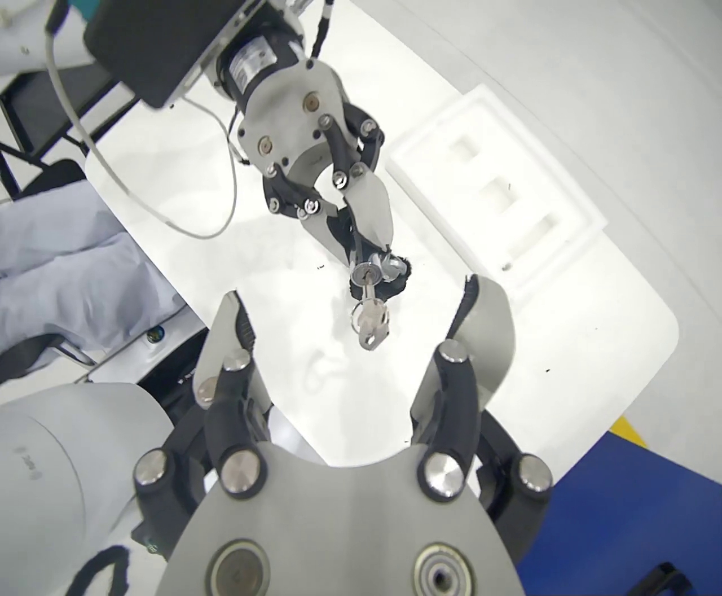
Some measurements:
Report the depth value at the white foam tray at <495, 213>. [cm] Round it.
43
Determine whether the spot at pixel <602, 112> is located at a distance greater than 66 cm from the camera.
Yep.
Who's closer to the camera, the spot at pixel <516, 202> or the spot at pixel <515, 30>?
spot at pixel <516, 202>
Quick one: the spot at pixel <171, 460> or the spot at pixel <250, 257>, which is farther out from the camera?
spot at pixel <250, 257>
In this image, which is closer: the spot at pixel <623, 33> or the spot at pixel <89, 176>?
spot at pixel <89, 176>
